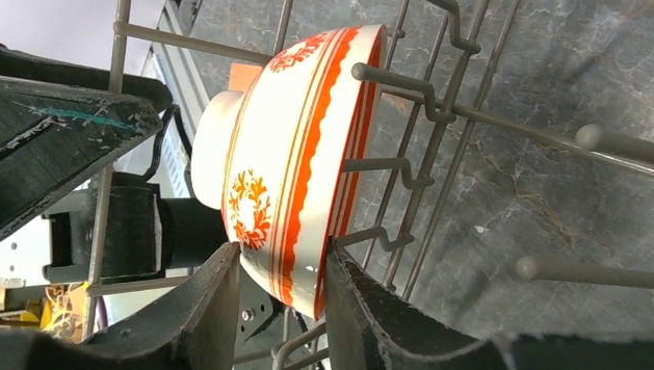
1. Which is the more distant of the spot at x=527, y=195 and the spot at x=262, y=218?
The spot at x=527, y=195
2. For the spot at x=70, y=154 and the spot at x=586, y=293, which is farther from the camera?
The spot at x=586, y=293
3. Which is closer: the spot at x=254, y=87, the spot at x=474, y=41?
The spot at x=254, y=87
4. Is distance camera to the spot at x=479, y=2 smaller than 40 centimetres? (Y/N)
Y
5. Estimate how far the spot at x=527, y=195 lies from the spot at x=262, y=218 in the physical scene. Measure in cm. Round it. Say it as you would aloud.
Fourteen centimetres
